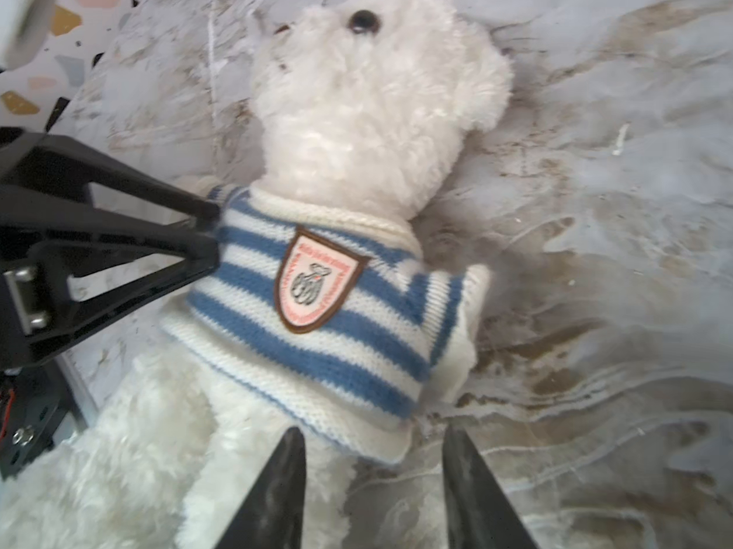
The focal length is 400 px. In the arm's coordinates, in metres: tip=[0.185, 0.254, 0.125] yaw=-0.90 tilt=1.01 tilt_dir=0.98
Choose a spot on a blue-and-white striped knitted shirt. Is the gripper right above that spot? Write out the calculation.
Blue-and-white striped knitted shirt: pixel (349, 376)
Going straight down, the gripper lands at: (473, 441)
Gap right in the image ~ -0.021 m
Gap up in the image ~ 0.020 m
Image right, in the arm's axes = (cos(yaw), sin(yaw)) = (cos(-0.90), sin(-0.90)) = (0.622, -0.783)
Image up, in the arm's axes = (-sin(yaw), cos(yaw)) = (0.783, 0.622)
Move = gap right * image right + gap up * image up = -0.021 * (0.622, -0.783) + 0.020 * (0.783, 0.622) = (0.003, 0.029) m
Goal = tip + move = (0.185, 0.254) + (0.003, 0.029) = (0.188, 0.283) m
Length of the move = sqrt(0.003**2 + 0.029**2) = 0.029 m
Lined up (within 0.02 m)? 0.029 >= 0.02, so no
